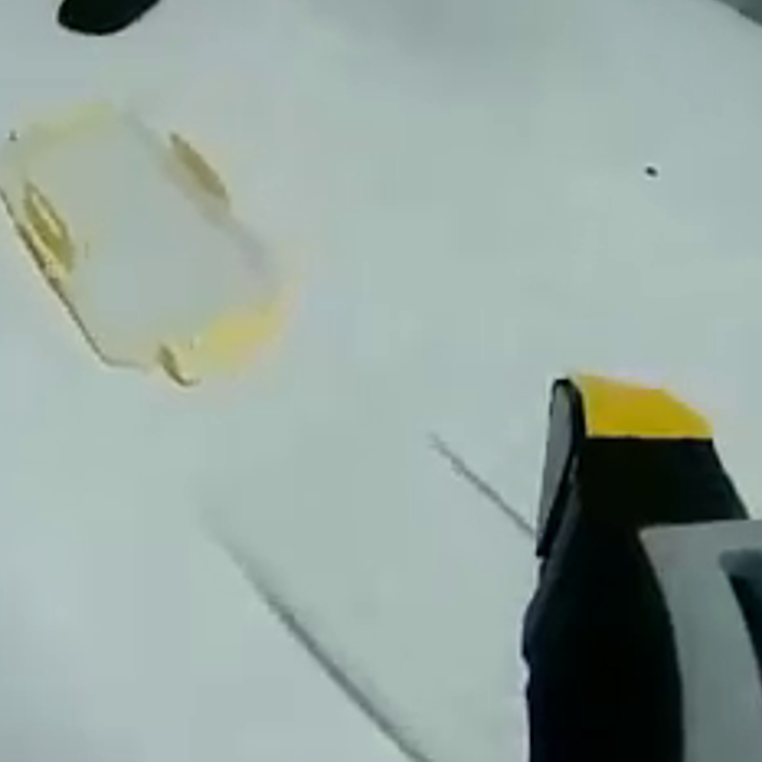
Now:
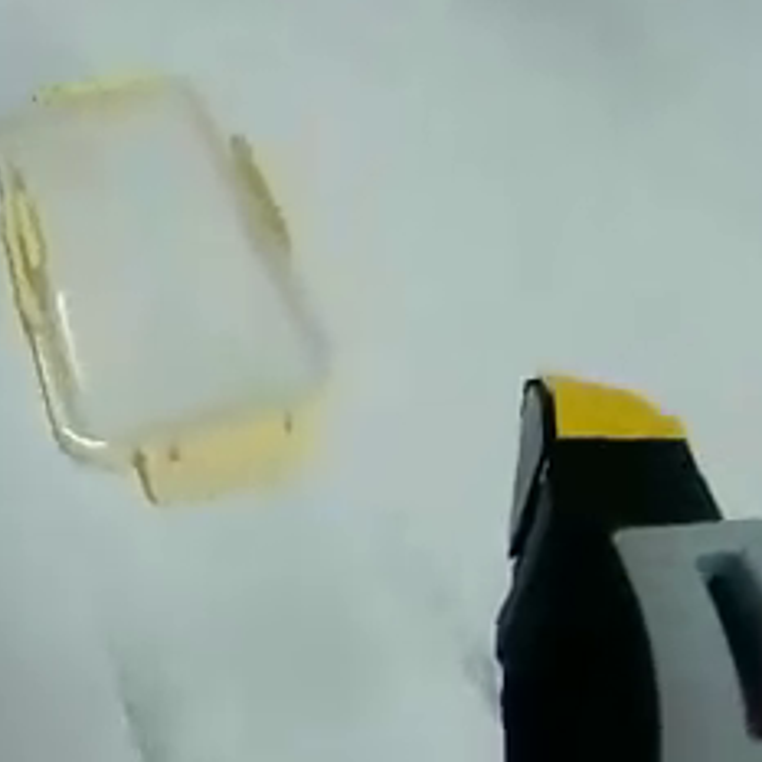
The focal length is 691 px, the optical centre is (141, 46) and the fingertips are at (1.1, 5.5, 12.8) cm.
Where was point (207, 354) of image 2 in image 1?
[190, 280]
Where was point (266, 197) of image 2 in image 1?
[205, 171]
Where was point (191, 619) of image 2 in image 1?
[234, 456]
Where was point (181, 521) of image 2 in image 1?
[204, 393]
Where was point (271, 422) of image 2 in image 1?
[253, 315]
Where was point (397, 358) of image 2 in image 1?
[333, 263]
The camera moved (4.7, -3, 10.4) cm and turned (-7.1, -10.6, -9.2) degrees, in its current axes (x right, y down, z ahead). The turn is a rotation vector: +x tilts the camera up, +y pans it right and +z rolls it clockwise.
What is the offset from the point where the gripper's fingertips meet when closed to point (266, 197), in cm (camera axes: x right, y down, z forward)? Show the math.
Match in image 1: (205, 171)
Lens distortion: small
Without the rotation = (205, 171) rotated by (7.1, 10.6, 9.2) degrees = (321, 106)
Parallax in y = 106 − 197 = -91 px
Pixels from centre = 106 − 46 = 60 px
Depth = (focal length × move down − pixels from centre × move ahead) ÷ parallax = (691 × (-3) − 60 × 10.4) ÷ (-91) = (-2073 − 624) ÷ (-91) = -2697 ÷ (-91) = 29.6 cm
Right of the camera ≈ 5.5 cm
Down from the camera ≈ 6.7 cm
Offset = (right, down, depth) − fingertips = (5.5, 6.7, 29.6) − (1.1, 5.5, 12.8) = (4.4, 1.2, 16.8) cm
Would closing now pinch that exact spot? no
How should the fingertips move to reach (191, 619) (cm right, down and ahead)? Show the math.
Match in image 1: (234, 456)
Lens distortion: too large to triangulate
Depth by eye ≈ 16.3 cm
Right of the camera ≈ 1.6 cm
Down from the camera ≈ 18.3 cm
Offset = (right, down, depth) − fingertips = (1.6, 18.3, 16.3) − (1.1, 5.5, 12.8) = (0.5, 12.8, 3.5) cm
Would closing now pinch that exact spot? no
